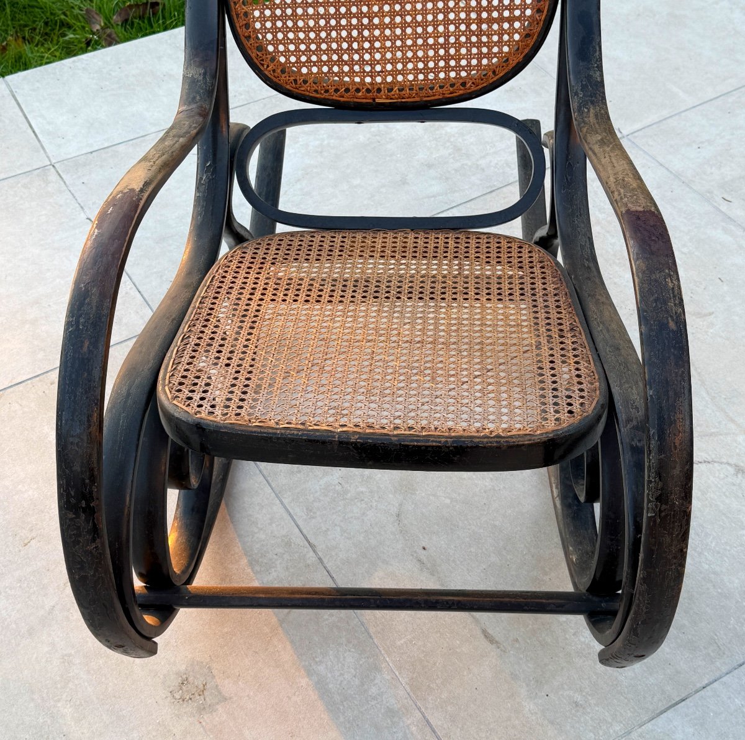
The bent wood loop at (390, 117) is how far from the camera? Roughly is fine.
Approximately 166 centimeters.
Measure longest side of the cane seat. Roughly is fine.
Maybe 45 centimeters.
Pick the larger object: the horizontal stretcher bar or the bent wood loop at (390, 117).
The horizontal stretcher bar, by longest dimension.
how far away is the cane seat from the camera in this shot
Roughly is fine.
Roughly 142 centimeters from the viewpoint.
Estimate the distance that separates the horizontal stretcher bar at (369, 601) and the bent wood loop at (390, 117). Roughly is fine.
Best guess: 62 centimeters.
